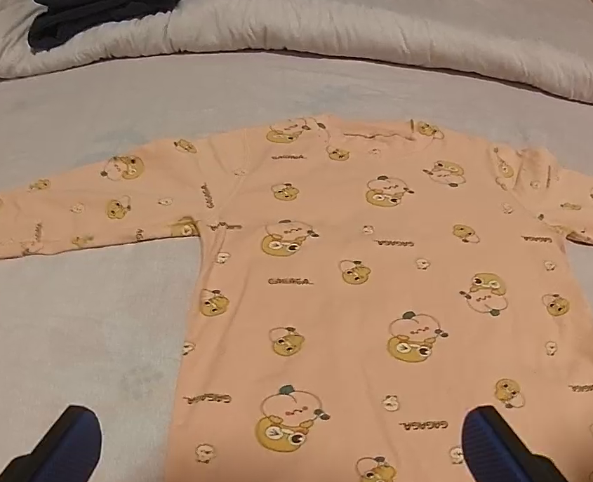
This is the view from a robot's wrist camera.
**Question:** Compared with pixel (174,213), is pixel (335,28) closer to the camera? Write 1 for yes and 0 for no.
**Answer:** 0

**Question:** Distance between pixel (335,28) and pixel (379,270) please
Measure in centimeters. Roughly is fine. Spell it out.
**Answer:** forty-one centimetres

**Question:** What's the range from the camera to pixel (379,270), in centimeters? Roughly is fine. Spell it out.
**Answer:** thirty-four centimetres

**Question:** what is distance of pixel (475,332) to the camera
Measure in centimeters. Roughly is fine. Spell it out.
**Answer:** thirty centimetres

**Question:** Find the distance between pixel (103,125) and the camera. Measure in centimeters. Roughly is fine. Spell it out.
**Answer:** forty-eight centimetres

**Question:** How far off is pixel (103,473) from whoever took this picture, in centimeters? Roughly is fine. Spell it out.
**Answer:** twenty-two centimetres

